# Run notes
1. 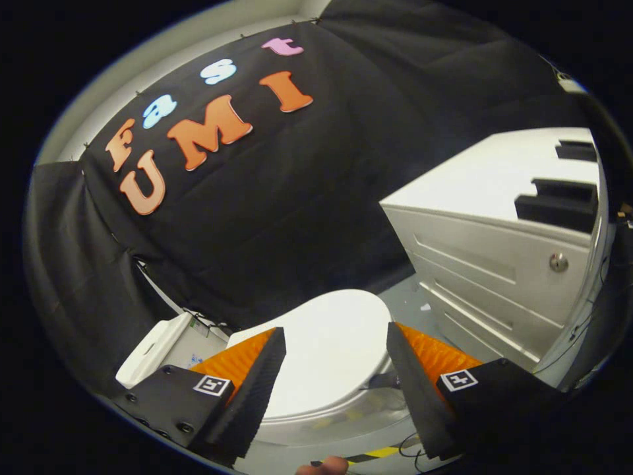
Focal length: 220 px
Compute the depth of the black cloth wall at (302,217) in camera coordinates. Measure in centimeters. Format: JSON {"answer_cm": 80.7}
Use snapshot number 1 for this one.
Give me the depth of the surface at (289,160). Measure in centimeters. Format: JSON {"answer_cm": 74.5}
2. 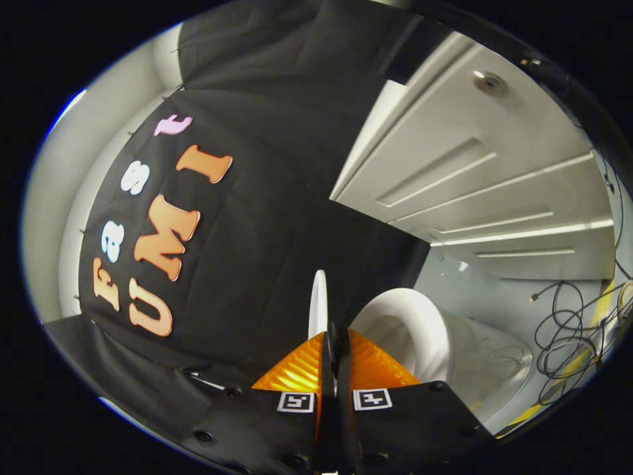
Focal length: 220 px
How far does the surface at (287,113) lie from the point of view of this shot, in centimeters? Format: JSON {"answer_cm": 95.2}
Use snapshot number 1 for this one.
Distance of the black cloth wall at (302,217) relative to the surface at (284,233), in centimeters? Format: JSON {"answer_cm": 10.0}
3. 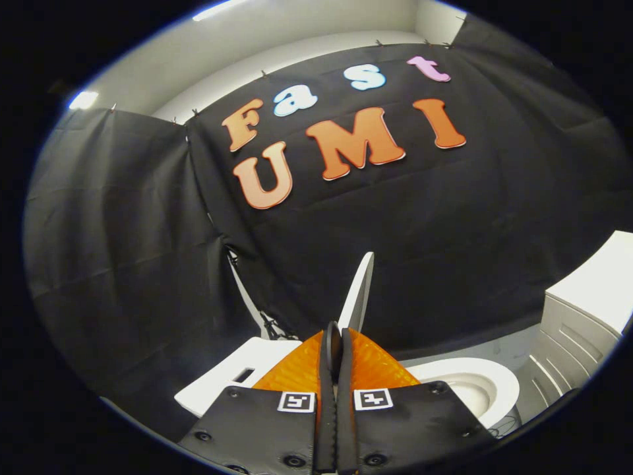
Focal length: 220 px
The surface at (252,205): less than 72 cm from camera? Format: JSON {"answer": false}
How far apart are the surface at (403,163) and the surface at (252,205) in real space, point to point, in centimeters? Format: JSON {"answer_cm": 74.5}
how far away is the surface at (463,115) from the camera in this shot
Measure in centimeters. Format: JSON {"answer_cm": 63.4}
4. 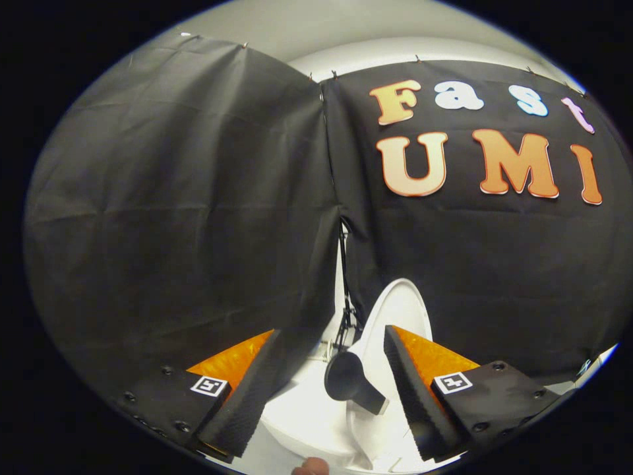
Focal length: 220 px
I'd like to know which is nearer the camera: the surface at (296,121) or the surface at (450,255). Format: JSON {"answer": "surface at (450,255)"}
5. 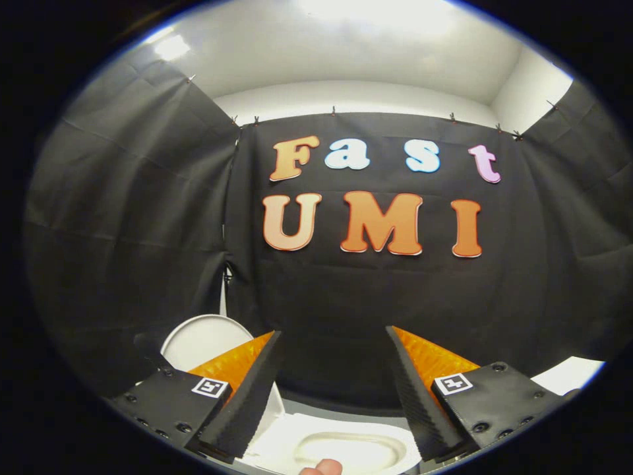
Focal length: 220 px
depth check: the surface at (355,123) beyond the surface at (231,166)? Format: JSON {"answer": false}
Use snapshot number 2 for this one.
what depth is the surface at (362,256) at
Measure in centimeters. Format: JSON {"answer_cm": 105.1}
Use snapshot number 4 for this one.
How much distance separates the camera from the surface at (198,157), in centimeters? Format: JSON {"answer_cm": 58.0}
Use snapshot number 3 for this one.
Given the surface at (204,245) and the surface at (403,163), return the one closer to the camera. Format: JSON {"answer": "surface at (403,163)"}
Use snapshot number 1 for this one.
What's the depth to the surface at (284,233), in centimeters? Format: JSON {"answer_cm": 82.4}
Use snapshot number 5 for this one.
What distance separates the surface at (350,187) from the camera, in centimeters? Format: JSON {"answer_cm": 101.0}
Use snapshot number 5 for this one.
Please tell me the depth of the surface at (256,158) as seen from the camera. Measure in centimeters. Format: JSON {"answer_cm": 122.7}
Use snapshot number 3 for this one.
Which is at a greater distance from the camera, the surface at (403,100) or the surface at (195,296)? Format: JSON {"answer": "surface at (195,296)"}
